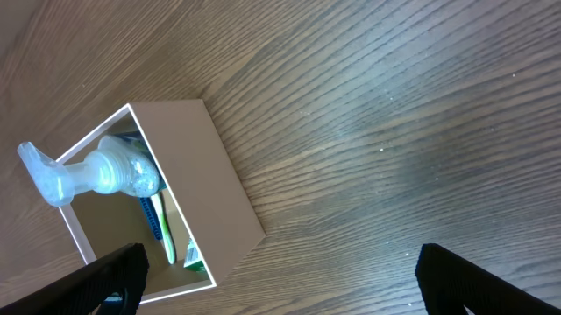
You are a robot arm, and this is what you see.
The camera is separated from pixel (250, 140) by 33 cm.
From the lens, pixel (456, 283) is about 7 cm away.
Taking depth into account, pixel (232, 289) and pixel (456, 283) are 37 cm apart.
